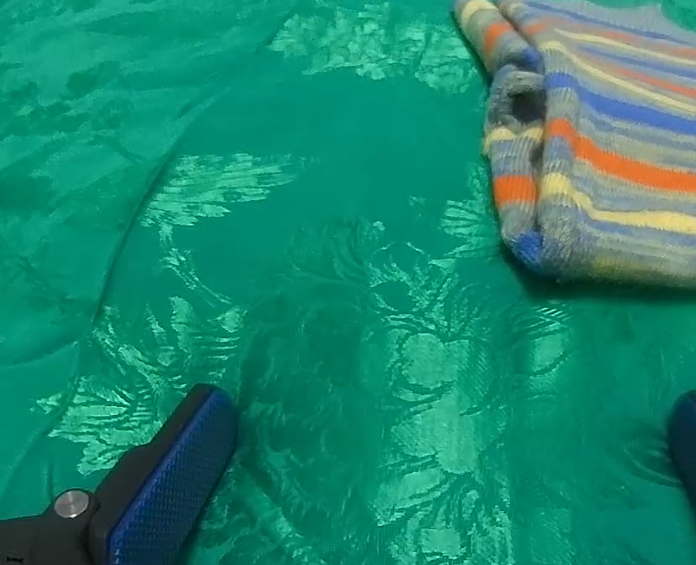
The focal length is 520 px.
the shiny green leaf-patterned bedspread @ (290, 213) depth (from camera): 13 centimeters.
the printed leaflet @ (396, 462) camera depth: Not in frame.
